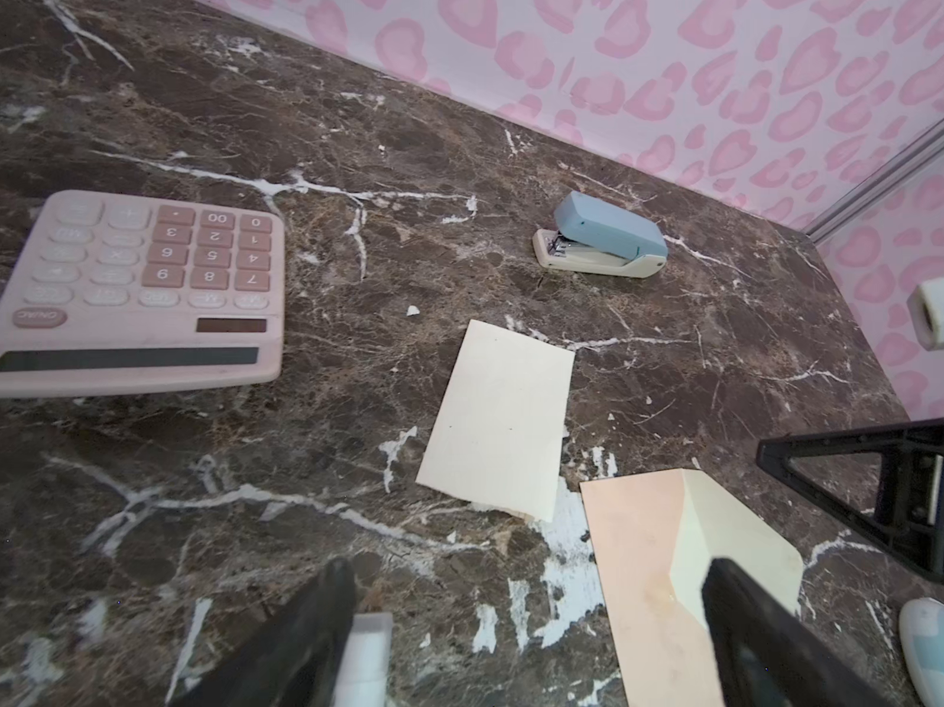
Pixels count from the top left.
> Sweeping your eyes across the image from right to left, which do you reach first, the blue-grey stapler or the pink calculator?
the blue-grey stapler
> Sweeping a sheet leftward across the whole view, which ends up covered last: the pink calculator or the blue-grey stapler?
the pink calculator
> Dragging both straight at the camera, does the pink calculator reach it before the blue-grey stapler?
yes
